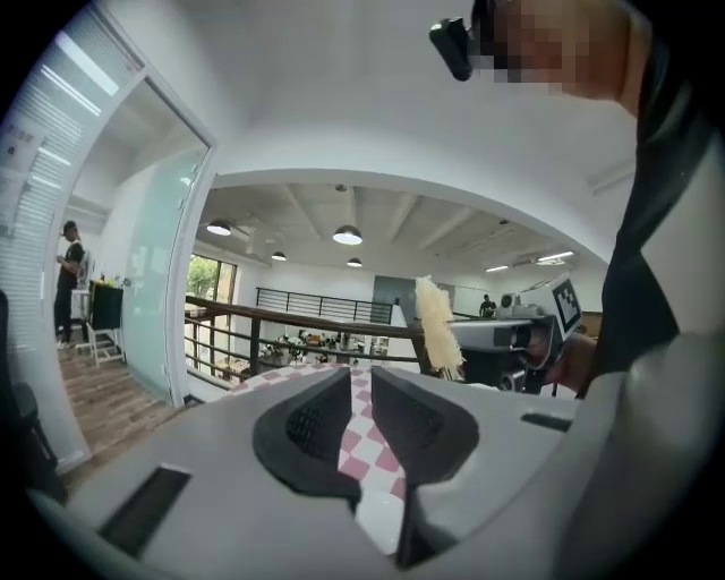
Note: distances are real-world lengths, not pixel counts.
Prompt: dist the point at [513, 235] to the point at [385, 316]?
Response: roughly 17.2 ft

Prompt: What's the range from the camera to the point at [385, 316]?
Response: It's about 22.2 ft away.

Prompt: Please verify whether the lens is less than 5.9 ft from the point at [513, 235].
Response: no

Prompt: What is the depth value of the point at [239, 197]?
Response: The point at [239, 197] sits about 12.1 ft away.

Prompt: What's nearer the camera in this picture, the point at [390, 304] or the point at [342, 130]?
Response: Closer: the point at [342, 130]

